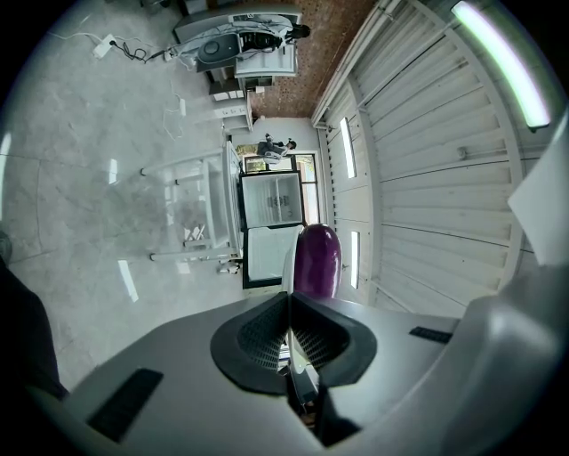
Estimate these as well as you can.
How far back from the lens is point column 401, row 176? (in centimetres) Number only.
164.4

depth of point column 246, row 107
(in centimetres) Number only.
240.7

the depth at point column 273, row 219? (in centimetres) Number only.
127.1

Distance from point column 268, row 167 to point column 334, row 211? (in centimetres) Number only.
254.7

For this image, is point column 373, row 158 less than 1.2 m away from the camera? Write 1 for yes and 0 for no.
0

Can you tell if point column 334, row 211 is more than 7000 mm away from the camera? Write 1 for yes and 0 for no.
0

